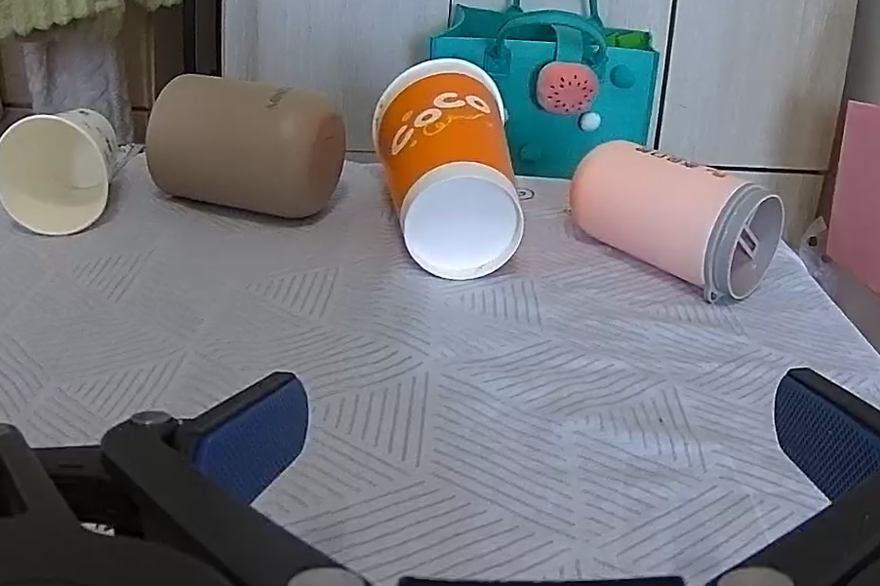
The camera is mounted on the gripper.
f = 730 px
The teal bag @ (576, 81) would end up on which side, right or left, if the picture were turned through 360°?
Right

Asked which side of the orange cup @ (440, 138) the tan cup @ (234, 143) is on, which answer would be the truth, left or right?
Left

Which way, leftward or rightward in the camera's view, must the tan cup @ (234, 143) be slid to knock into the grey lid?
Rightward

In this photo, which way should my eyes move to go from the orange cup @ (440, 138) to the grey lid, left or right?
Right

